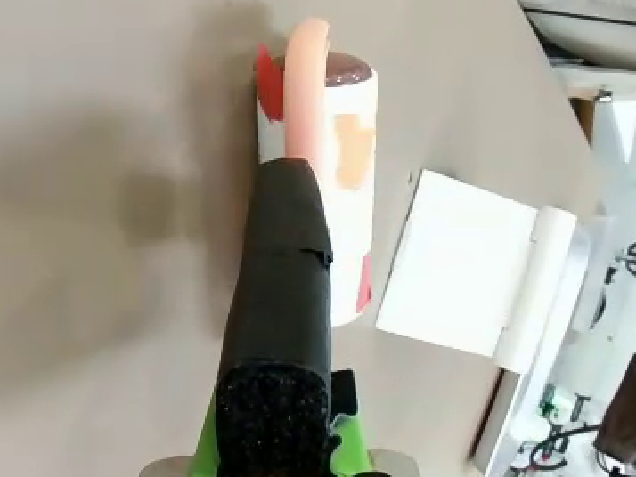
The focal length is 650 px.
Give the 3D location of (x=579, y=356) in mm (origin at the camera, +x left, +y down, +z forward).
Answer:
(-1503, 675, 3445)

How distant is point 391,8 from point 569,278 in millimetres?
807

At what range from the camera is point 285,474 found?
11.4 centimetres

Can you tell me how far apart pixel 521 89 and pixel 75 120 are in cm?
44.7

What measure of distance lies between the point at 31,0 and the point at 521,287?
343 millimetres

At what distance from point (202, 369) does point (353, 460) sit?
0.500 ft

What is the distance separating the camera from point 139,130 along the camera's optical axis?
0.658 ft

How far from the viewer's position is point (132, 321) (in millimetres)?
222

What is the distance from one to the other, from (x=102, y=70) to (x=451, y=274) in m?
0.276

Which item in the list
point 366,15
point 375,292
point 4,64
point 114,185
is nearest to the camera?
point 4,64

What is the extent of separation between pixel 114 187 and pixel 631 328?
366.4 centimetres

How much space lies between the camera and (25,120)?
0.537 ft

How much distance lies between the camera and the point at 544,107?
2.064 feet

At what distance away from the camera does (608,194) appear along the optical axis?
3730 millimetres

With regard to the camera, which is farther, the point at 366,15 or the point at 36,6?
the point at 366,15

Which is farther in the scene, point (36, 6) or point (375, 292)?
point (375, 292)

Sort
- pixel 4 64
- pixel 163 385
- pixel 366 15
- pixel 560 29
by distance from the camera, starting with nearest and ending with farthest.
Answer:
pixel 4 64
pixel 163 385
pixel 366 15
pixel 560 29

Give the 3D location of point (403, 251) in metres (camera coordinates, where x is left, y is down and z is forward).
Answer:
(-0.053, 0.008, 0.396)

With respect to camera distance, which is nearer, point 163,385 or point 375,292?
point 163,385

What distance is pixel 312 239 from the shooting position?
150 mm

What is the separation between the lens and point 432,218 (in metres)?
0.397

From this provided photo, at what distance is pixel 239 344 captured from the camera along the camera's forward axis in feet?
0.377

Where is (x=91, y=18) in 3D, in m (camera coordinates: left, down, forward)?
(0.065, -0.064, 0.172)
